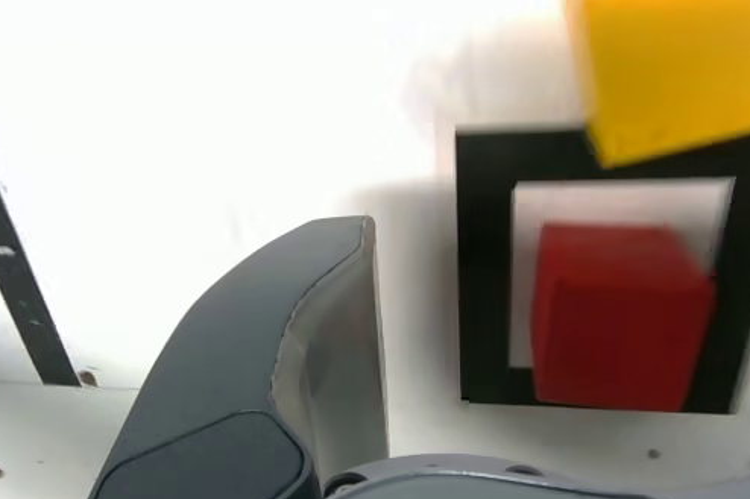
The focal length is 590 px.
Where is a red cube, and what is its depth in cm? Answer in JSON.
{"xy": [623, 316], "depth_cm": 15.7}
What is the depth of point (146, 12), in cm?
18.0
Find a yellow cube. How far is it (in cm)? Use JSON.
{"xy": [690, 43], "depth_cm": 12.3}
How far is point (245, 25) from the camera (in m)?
0.176
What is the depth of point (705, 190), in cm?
17.5
